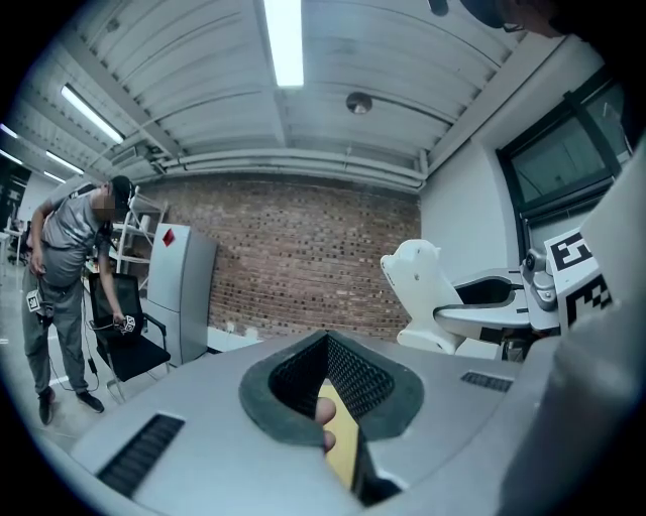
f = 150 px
- What's the distance from my viewpoint to the spot at (419, 336)?
- The camera is 16 centimeters from the spot at (419, 336).
- I'm wondering how far the spot at (436, 305) is from the spot at (289, 282).
- The distance is about 163 centimeters.
- Could you estimate how far the spot at (275, 271) is from the camera?
- Roughly 167 centimeters.
- What's the range from the camera to the spot at (436, 305)?
- Roughly 14 centimeters from the viewpoint.
